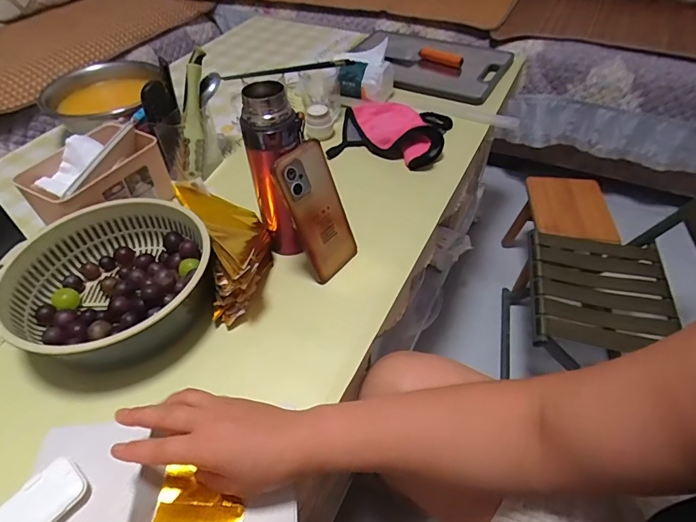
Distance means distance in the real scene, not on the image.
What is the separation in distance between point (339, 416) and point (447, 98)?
69.8cm

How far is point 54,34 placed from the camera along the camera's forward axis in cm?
136.6

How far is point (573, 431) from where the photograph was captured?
12.79 inches

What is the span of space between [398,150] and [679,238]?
0.93 meters

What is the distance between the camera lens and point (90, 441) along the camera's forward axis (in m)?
0.42

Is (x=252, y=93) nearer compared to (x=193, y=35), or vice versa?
(x=252, y=93)

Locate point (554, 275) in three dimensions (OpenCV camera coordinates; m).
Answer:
(0.411, 0.029, 0.851)

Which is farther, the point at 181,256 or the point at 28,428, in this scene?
the point at 181,256

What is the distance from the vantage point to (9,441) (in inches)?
16.71

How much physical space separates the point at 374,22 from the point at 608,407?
138.6cm

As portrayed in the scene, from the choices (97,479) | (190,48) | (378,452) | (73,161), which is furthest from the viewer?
(190,48)

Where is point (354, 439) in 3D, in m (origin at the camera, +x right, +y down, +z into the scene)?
(0.005, 0.149, 0.359)

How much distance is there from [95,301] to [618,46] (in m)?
1.47

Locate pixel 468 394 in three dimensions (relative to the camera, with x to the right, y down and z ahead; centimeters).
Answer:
(10.9, 12.1, 38.6)

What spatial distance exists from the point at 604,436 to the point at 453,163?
65.8 centimetres

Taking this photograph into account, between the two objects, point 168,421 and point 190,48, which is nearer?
point 168,421

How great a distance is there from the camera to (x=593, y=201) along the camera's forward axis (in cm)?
115.2

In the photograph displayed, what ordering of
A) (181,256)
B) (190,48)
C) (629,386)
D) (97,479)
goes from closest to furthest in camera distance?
(629,386), (97,479), (181,256), (190,48)

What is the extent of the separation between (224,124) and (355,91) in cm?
26.3

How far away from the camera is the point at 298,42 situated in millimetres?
1156

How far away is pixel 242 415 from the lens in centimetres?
36.6

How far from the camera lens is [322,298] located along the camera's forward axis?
1.717 ft

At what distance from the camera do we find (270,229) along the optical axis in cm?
56.0
